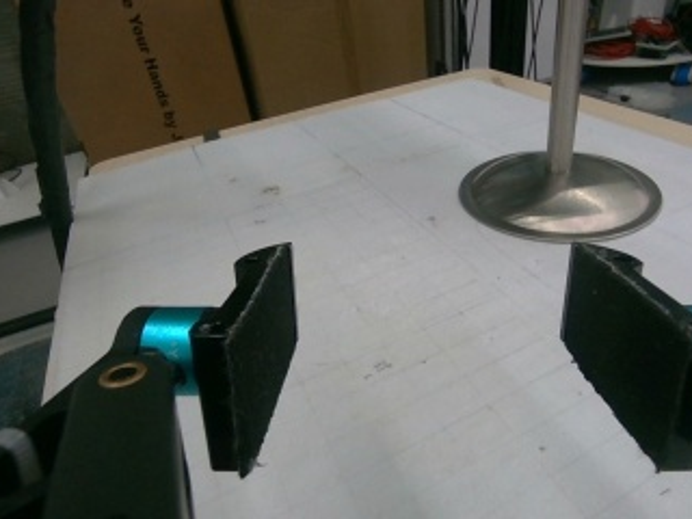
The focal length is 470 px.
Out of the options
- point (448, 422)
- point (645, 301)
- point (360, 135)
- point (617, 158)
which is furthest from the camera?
point (360, 135)

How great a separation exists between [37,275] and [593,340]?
1.928m

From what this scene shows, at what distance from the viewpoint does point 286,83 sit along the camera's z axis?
182.3 cm

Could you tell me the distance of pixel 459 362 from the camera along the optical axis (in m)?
0.231

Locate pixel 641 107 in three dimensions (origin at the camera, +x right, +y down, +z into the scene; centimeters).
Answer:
(152.9, -79.1, 230.9)

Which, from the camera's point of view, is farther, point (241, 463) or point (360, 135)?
point (360, 135)

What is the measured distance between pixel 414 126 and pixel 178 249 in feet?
0.947

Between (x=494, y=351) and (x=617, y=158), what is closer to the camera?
(x=494, y=351)

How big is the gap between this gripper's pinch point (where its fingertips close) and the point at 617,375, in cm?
4.6

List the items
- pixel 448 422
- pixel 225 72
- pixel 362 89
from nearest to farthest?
pixel 448 422 < pixel 225 72 < pixel 362 89

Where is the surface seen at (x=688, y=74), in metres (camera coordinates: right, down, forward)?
(1.922, -1.039, 2.474)

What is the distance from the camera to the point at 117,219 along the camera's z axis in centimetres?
42.5

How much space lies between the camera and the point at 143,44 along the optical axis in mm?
1590

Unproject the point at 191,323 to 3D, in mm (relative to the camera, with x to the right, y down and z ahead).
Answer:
(-25, 10, 79)

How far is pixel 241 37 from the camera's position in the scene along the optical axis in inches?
67.88

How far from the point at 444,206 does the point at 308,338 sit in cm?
16.2

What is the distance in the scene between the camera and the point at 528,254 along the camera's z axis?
29.5 centimetres

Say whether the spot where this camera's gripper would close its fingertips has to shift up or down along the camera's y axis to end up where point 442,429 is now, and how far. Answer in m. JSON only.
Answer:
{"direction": "down", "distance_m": 0.068}

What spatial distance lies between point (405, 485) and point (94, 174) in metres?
0.492

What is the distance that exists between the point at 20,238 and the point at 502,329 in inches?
85.56

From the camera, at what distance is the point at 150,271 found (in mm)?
346

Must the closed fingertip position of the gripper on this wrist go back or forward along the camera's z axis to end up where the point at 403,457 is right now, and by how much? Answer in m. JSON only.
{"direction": "forward", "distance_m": 0.083}

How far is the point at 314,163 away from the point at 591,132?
0.272 metres

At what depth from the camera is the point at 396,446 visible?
0.652ft

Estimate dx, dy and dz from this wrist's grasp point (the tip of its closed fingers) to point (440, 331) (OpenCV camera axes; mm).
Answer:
(33, 33, 139)

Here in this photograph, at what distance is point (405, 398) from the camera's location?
8.58 inches

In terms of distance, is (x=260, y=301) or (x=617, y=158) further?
(x=617, y=158)
